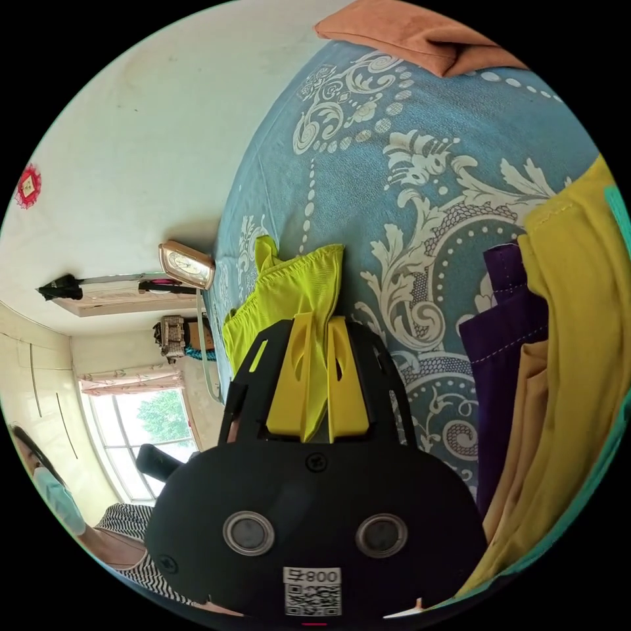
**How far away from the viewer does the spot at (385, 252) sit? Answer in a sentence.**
The camera sees the spot at (385, 252) at a depth of 19.3 cm.

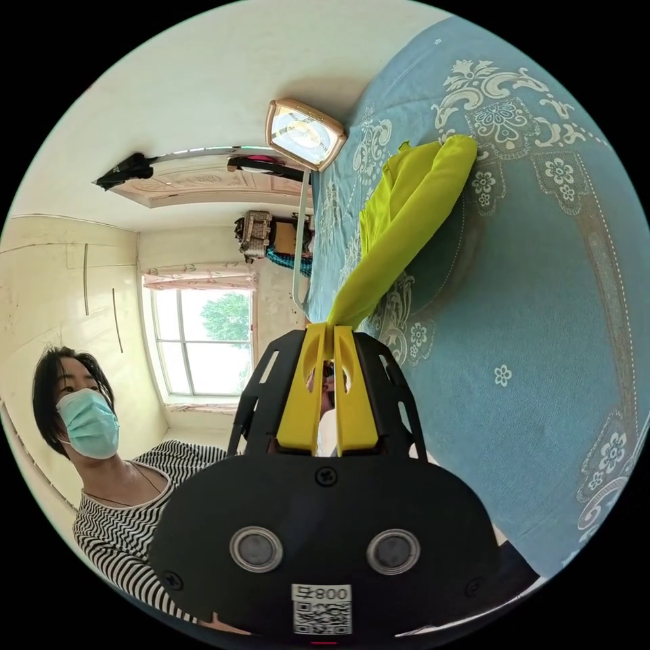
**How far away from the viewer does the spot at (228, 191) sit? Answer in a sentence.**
The camera sees the spot at (228, 191) at a depth of 212.9 cm.

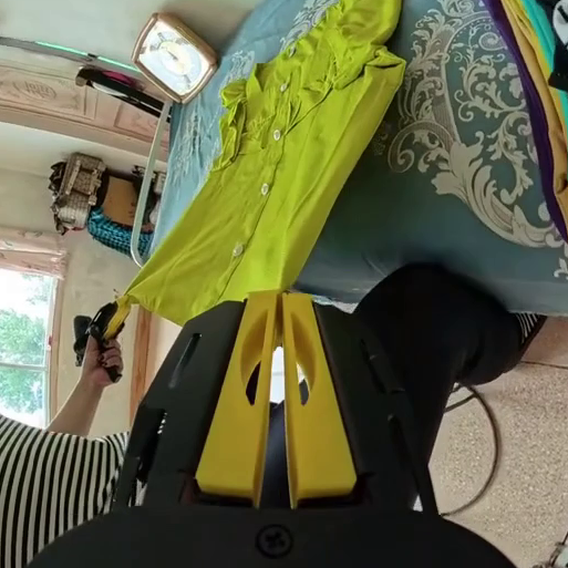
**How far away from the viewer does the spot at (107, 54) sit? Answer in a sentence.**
The camera sees the spot at (107, 54) at a depth of 163.0 cm.

